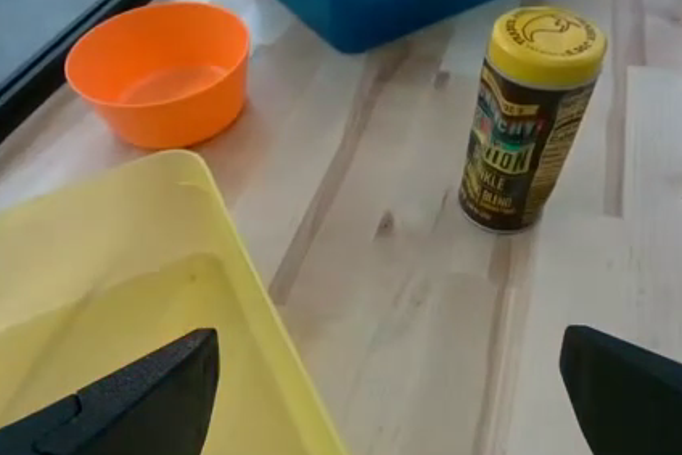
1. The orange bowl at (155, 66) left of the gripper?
Yes
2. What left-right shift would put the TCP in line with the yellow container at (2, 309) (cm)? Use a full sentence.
To line the gripper up with the yellow container at (2, 309), it needs to move 18.4 cm left.
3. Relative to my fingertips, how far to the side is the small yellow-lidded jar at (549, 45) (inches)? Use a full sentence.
The side offset from the fingertips to the small yellow-lidded jar at (549, 45) works out to 2.9 in right.
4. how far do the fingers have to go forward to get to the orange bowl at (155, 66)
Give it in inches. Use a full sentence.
The along-axis distance from the fingertips to the orange bowl at (155, 66) works out to 12.4 in.
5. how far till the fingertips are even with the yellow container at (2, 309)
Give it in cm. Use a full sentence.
The axial distance from the jaws to the yellow container at (2, 309) is 14.0 cm.
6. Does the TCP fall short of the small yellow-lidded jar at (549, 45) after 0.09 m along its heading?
Yes
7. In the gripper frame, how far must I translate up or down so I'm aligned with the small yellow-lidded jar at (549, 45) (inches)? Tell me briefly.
Move 2.5 in up.
